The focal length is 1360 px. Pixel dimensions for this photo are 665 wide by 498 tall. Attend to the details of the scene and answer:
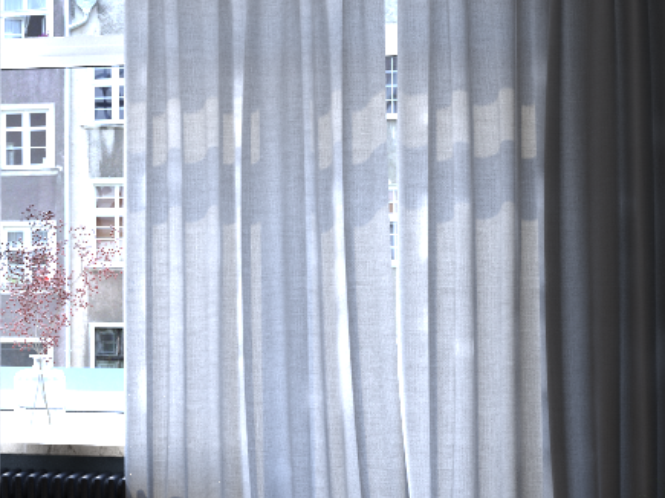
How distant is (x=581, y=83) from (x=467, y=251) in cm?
62

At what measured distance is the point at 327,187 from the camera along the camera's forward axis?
13.9 ft

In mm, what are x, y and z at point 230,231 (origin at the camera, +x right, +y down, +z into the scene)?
(-326, -56, 4296)

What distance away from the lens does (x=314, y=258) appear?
4.29 metres

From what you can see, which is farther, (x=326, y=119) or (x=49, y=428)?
(x=49, y=428)

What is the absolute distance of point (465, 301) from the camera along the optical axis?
4262 millimetres

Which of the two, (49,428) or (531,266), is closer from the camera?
(531,266)

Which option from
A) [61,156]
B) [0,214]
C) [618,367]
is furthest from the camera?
[61,156]

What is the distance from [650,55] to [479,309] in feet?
3.00

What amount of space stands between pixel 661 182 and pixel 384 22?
3.20ft

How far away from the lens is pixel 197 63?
4321mm

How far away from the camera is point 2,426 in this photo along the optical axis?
15.8ft

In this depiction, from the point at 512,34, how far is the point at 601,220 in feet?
2.08

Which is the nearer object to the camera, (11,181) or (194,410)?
(194,410)

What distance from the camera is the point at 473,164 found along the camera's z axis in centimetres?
422

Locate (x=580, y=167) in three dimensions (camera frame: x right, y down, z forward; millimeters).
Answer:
(750, -250, 4224)

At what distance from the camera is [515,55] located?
422cm

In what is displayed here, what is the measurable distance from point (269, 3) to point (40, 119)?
1034mm

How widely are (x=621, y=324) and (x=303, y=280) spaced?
38.0 inches

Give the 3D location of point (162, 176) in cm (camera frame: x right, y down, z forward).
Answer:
(-55, -23, 433)

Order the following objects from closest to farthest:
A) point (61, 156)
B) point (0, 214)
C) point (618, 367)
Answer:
point (618, 367) < point (0, 214) < point (61, 156)

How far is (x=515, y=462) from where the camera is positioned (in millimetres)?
4242

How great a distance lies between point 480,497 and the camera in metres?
4.22
